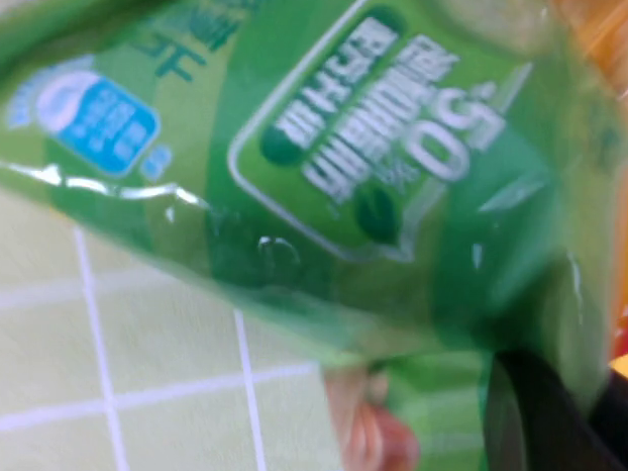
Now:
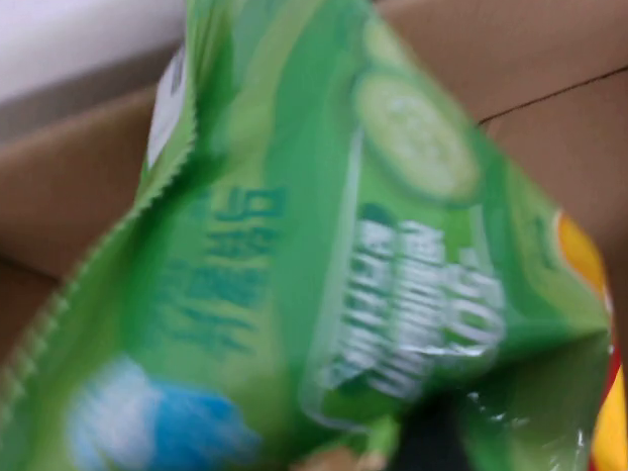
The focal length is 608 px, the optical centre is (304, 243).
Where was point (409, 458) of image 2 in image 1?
on the gripper
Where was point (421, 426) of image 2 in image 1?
on the gripper
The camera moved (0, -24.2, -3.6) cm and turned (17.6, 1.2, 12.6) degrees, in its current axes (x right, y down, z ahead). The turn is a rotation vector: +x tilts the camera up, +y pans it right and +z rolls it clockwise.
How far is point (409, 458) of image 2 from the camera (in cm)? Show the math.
In image 1: it moves with the camera, so can't triangulate
Estimated depth ~ 7.6 cm
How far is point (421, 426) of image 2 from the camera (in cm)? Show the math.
In image 1: it moves with the camera, so can't triangulate
Estimated depth ~ 8.3 cm
